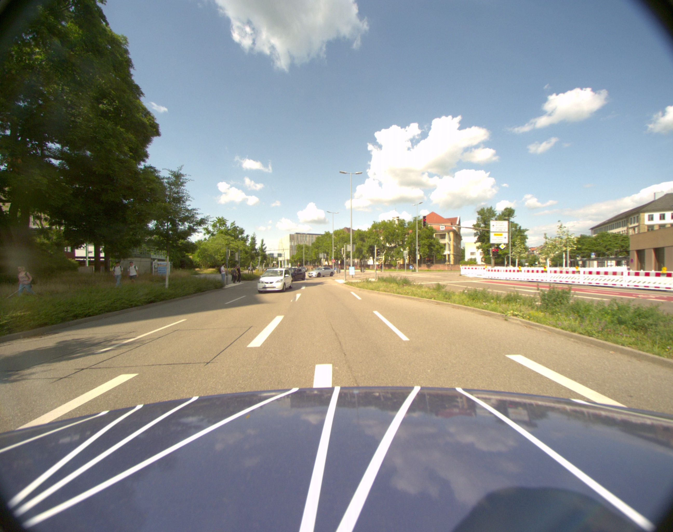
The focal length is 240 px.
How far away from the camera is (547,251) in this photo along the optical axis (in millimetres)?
30353

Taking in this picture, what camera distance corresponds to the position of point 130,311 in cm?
931

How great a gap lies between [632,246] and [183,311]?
41695mm

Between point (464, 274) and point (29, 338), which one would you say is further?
point (464, 274)

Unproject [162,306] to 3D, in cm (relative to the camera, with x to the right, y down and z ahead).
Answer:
(-803, 175, 1083)

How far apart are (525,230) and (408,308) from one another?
87804mm

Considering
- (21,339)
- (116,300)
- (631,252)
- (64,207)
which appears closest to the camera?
(21,339)

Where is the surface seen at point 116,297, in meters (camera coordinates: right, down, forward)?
(-8.61, 1.14, 9.21)

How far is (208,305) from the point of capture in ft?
35.9

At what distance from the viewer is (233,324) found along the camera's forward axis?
7.22 m

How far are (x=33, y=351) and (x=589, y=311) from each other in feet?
41.7

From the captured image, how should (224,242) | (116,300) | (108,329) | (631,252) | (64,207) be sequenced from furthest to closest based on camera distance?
(224,242)
(631,252)
(64,207)
(116,300)
(108,329)

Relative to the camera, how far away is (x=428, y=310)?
27.2 feet

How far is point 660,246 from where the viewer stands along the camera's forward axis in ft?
70.5

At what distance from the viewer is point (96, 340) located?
5901mm

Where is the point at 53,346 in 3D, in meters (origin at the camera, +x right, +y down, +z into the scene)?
(-6.67, 1.82, 5.54)

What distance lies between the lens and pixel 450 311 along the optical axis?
7.96m

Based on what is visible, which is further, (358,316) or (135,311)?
(135,311)

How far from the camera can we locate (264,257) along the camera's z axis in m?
43.1

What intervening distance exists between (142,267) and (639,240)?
5193cm

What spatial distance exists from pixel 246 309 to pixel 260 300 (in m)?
2.68

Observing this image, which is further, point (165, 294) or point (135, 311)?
point (165, 294)

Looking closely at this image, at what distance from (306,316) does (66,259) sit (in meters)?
33.2
